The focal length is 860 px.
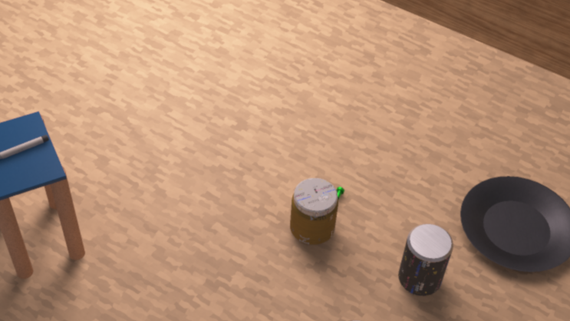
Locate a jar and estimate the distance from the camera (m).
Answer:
(314,211), 1.408 m

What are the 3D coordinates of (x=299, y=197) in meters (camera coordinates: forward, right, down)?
(1.424, 0.024, 0.062)

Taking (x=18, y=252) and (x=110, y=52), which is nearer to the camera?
(x=18, y=252)

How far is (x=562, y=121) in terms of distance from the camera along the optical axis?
66.82 inches

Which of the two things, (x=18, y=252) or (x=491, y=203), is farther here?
(x=491, y=203)

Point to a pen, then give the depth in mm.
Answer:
(21, 147), 1300 mm

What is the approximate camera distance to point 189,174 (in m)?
1.571

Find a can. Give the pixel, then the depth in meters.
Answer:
[425,259], 1.341 meters

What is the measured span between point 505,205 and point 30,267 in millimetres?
834

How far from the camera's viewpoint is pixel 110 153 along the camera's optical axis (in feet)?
5.235

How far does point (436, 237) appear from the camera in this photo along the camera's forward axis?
1365mm

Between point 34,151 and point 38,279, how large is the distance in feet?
0.774

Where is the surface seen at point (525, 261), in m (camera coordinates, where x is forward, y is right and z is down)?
(1.463, 0.412, 0.173)

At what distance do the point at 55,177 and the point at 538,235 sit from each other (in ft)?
2.723

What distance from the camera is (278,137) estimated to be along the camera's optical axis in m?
1.639

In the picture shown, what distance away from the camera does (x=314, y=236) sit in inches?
57.32

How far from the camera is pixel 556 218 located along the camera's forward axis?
1526 millimetres

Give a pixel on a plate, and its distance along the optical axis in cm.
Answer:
(519, 223), 152.3 cm

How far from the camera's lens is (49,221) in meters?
1.491

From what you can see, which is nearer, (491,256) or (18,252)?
(18,252)

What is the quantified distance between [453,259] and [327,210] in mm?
246
